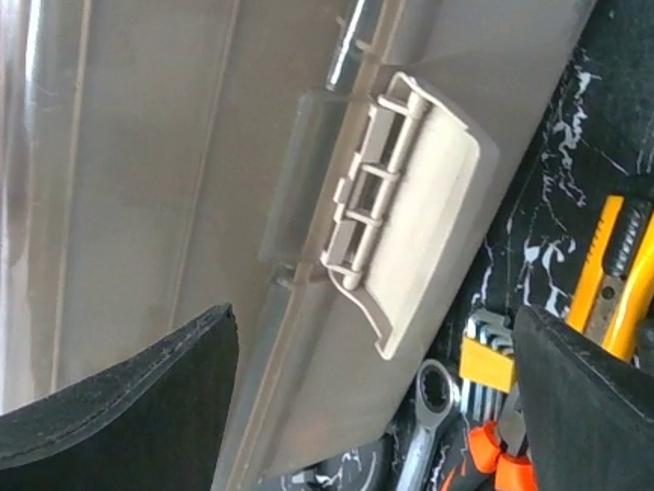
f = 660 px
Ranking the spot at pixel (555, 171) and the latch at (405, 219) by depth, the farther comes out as the spot at pixel (555, 171).
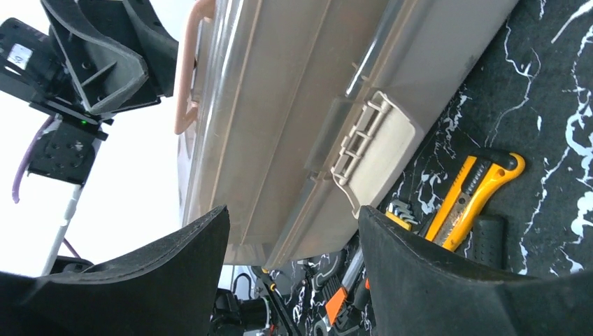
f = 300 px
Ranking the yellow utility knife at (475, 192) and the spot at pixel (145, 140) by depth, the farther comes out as the spot at pixel (145, 140).
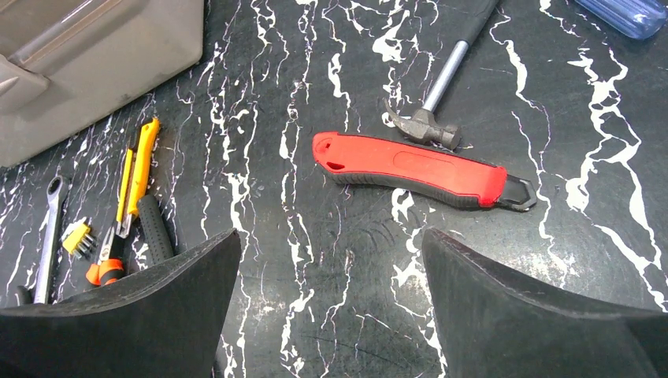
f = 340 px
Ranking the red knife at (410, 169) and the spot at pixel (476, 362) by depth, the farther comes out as the red knife at (410, 169).
